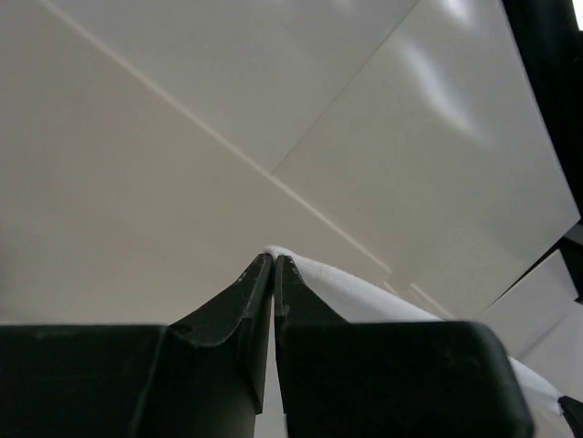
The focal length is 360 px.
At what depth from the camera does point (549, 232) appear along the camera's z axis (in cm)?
114.2

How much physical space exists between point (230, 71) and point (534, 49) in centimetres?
62.4

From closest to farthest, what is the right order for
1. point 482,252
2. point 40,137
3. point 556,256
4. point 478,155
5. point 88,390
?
1. point 88,390
2. point 40,137
3. point 478,155
4. point 482,252
5. point 556,256

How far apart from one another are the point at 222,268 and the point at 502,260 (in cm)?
89.2

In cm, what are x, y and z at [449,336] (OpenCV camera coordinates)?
(1.5, 1.1, 3.3)

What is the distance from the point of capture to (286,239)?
0.848m

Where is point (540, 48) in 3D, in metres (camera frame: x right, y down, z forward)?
(0.508, -0.348, 0.736)

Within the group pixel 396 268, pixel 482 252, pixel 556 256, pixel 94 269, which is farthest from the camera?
pixel 556 256

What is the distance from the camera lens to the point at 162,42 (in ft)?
1.883

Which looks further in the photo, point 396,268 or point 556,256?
point 556,256

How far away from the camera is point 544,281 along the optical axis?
1.254 m

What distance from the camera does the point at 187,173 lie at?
68.6cm

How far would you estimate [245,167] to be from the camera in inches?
28.62

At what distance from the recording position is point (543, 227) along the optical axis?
1122mm

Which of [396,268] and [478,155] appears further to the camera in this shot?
[396,268]

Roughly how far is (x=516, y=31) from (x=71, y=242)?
3.202ft

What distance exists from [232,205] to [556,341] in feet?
4.879

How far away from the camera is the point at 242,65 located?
63.7cm

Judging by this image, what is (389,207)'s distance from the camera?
2.931ft

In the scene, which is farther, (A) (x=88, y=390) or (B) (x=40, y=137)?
(B) (x=40, y=137)

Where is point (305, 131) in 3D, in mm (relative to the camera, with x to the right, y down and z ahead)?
(28, -180, 740)

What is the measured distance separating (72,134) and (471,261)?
1.078 m

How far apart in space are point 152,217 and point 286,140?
31.0 cm
